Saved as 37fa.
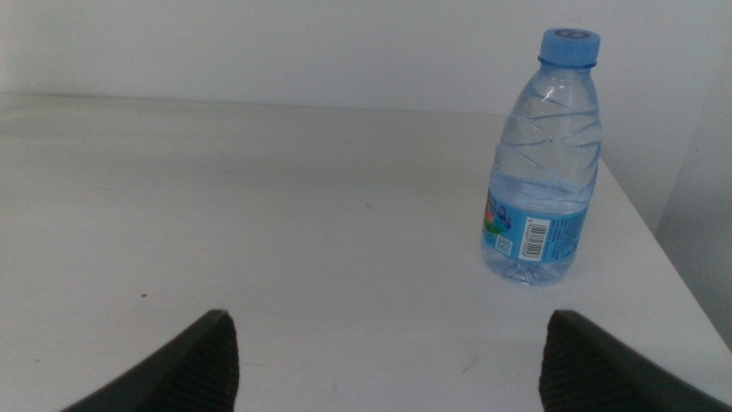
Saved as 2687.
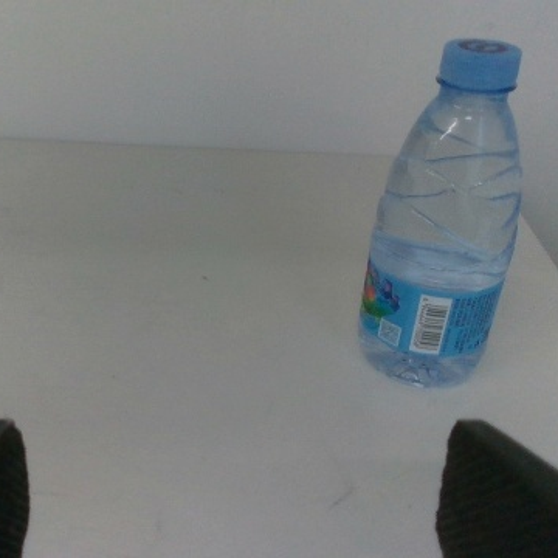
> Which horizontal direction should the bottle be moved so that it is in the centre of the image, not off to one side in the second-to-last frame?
Left.
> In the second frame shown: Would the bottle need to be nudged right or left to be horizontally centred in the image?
Left.
